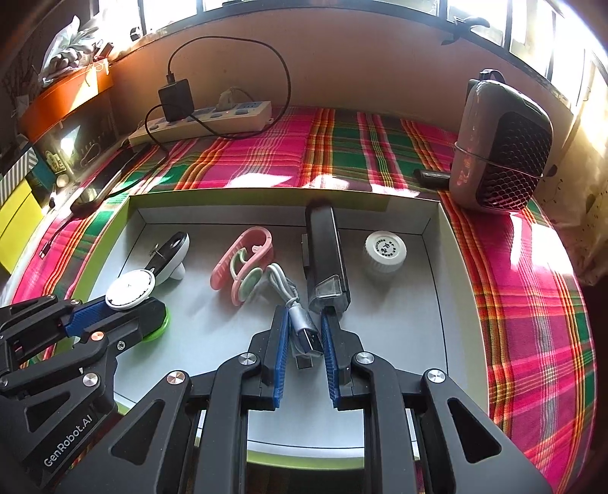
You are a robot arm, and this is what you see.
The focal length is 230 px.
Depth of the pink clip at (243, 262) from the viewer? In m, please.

It's roughly 0.14 metres from the lens.

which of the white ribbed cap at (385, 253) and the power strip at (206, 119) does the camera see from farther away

The power strip lies farther out.

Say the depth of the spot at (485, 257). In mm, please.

About 154 millimetres from the camera.

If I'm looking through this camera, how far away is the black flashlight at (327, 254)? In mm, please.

The black flashlight at (327, 254) sits about 123 millimetres away.

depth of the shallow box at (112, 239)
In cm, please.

About 14 centimetres from the camera.

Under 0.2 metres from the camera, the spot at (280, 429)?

Yes

